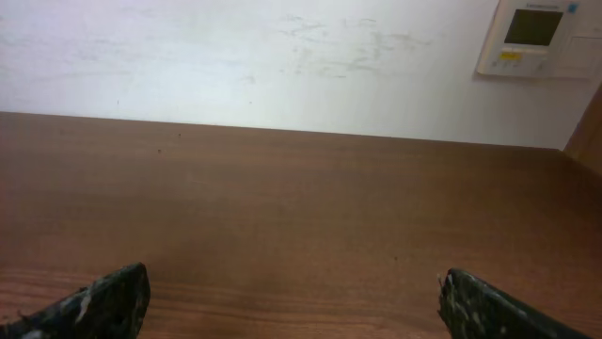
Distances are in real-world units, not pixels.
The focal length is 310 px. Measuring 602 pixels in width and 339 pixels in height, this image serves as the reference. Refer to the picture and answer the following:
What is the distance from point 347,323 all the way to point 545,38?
0.582 meters

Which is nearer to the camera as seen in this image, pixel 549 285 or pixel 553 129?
pixel 549 285

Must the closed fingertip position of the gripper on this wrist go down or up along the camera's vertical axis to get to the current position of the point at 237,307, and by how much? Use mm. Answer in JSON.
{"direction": "down", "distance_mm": 88}

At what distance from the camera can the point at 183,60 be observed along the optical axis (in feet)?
1.844

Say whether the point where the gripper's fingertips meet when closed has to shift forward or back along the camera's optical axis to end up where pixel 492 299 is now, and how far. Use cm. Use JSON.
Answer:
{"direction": "back", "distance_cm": 2.3}

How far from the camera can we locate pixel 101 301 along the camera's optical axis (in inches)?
2.81

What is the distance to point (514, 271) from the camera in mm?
331

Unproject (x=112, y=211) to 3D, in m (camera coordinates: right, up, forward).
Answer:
(-0.228, -0.052, 0.373)

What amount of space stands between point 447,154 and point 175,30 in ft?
1.792

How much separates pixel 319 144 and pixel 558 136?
1.636 feet

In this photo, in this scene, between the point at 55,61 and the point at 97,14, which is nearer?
the point at 97,14

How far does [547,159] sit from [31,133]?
3.161 feet

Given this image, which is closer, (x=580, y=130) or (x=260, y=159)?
(x=260, y=159)

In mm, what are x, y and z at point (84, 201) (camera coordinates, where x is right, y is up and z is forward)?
(-273, -40, 386)

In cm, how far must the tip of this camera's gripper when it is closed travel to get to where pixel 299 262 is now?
23.7

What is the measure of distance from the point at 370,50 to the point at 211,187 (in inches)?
14.45

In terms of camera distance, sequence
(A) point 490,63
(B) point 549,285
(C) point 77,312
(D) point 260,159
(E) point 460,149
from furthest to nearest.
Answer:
1. (E) point 460,149
2. (A) point 490,63
3. (D) point 260,159
4. (B) point 549,285
5. (C) point 77,312

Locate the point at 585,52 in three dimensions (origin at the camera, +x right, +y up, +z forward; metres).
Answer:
(0.508, 0.207, 0.537)

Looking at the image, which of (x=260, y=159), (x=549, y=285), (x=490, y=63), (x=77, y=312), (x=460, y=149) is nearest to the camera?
(x=77, y=312)

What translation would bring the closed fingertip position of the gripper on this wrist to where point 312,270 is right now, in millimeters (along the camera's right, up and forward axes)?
(15, -69, 219)

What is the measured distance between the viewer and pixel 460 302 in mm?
85

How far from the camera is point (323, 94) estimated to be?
0.589 m

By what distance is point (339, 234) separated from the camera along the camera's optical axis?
365 millimetres

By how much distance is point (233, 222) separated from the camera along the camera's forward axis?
371mm

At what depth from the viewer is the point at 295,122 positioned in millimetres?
619

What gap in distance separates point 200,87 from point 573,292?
2.014ft

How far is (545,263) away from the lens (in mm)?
346
